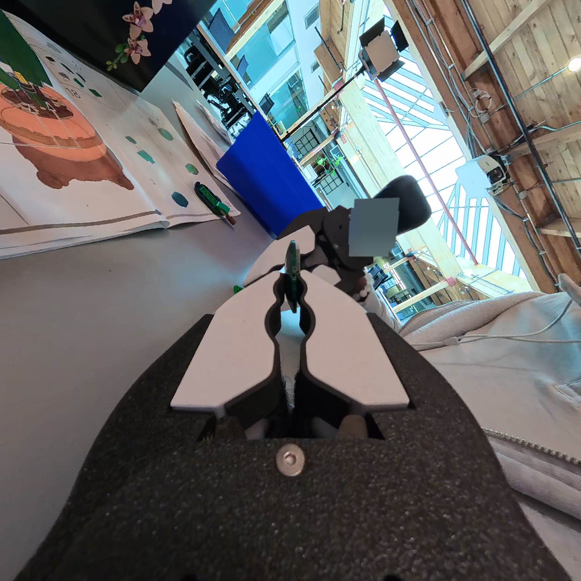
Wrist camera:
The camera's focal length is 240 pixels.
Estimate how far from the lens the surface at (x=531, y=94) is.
About 273.6 cm.
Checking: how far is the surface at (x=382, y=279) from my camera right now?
It's roughly 391.6 cm from the lens.
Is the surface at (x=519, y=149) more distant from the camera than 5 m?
no
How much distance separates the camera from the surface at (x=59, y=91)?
It's 15.6 cm away.
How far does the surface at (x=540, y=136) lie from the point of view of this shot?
283.1 cm from the camera.
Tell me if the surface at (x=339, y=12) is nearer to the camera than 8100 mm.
yes
